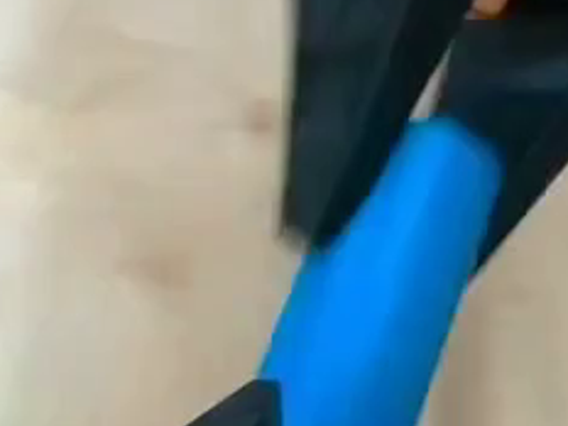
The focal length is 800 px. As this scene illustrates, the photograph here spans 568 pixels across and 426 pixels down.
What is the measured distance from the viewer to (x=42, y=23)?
318mm

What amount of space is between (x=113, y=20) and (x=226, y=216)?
3.82 inches

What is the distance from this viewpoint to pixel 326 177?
5.40 inches

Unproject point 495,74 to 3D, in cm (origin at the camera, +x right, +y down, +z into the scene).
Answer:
(4.6, -3.0, 17.3)

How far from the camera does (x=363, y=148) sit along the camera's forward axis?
13.4cm

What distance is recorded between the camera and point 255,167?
31.1 cm

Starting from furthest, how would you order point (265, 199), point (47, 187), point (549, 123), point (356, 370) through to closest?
point (265, 199), point (47, 187), point (549, 123), point (356, 370)

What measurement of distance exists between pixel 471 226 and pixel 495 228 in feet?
0.065

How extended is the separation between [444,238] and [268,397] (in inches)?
1.95

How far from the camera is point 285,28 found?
362 mm

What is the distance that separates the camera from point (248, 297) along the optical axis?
277 mm

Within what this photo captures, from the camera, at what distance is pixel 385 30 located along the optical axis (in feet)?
0.437

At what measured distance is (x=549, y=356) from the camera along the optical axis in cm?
30.6

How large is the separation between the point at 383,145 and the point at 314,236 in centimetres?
1.9

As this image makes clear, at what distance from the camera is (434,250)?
0.436 ft

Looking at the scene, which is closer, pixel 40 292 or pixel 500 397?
pixel 40 292

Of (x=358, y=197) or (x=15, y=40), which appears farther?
(x=15, y=40)

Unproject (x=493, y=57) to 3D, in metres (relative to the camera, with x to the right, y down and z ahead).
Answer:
(0.047, -0.034, 0.176)

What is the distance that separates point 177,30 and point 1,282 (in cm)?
13.6

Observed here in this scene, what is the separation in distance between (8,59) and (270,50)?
10.6 cm

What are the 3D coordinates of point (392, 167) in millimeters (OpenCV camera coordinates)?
(19, -8, 137)

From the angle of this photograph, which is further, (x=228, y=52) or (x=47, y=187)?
(x=228, y=52)

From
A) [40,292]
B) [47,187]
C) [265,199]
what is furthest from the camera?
[265,199]
